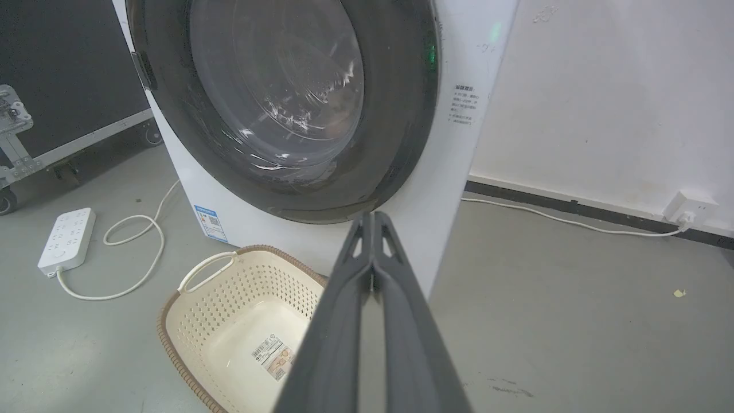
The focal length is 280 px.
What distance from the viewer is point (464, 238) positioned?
83.7 centimetres

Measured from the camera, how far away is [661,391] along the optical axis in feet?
1.665

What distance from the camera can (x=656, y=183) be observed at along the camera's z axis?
79.3 cm

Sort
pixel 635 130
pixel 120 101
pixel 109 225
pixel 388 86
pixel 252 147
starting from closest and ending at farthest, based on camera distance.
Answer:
pixel 388 86, pixel 252 147, pixel 635 130, pixel 109 225, pixel 120 101

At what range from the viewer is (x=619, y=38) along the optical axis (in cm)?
64.4

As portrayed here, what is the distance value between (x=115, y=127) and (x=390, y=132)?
3.942 feet

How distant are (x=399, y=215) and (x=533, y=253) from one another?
1.758 feet

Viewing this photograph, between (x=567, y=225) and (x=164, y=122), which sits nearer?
(x=164, y=122)

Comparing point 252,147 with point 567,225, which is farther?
point 567,225

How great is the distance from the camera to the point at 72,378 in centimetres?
50.2

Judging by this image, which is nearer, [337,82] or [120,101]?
[337,82]

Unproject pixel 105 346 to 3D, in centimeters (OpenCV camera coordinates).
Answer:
(-53.9, 29.7, 55.4)

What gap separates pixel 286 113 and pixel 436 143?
0.269 m

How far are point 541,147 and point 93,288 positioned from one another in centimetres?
128.2

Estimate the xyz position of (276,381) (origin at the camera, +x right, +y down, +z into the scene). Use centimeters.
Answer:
(-16.4, 33.0, 51.3)

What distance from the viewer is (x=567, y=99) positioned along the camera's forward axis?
0.753 m

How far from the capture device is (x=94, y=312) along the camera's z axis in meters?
0.612

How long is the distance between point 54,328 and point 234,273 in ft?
1.441

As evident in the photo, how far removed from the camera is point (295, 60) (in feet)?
1.410

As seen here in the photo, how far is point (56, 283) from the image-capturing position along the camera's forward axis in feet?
2.194

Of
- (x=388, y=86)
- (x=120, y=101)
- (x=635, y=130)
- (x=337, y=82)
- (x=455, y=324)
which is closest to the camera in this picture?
(x=388, y=86)

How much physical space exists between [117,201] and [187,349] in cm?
74.8

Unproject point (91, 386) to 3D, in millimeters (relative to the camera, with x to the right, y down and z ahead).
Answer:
(-517, 346, 495)
